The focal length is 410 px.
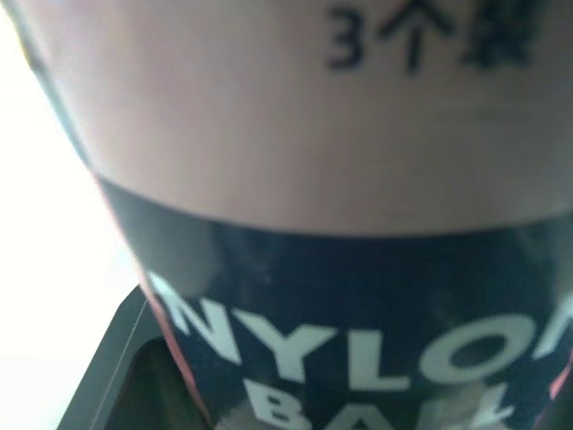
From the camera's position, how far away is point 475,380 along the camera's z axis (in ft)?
0.174

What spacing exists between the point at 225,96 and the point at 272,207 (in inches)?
0.44

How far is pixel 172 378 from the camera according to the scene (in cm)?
6.7

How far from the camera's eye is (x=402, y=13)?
0.095 feet

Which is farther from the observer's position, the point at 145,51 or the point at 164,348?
the point at 164,348

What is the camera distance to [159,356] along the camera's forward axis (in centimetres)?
6.4

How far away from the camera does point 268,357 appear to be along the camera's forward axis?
0.176 ft

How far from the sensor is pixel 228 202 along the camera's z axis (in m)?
0.041

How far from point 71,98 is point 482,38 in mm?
39

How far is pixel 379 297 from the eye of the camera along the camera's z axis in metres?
0.043

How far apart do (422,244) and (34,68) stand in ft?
0.148

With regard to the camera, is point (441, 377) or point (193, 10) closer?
point (193, 10)

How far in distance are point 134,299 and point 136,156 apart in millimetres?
34

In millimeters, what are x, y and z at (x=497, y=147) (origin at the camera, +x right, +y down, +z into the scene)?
(18, -6, 34)

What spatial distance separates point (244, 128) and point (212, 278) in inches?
0.77

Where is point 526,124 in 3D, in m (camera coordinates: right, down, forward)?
(0.020, -0.008, 0.033)

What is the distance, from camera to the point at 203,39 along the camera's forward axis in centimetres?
3.3

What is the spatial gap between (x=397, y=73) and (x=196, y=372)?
0.049 m

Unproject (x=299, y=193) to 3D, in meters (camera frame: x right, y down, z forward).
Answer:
(0.001, -0.002, 0.038)

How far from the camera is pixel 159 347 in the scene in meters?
0.064

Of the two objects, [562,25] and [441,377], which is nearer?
[562,25]
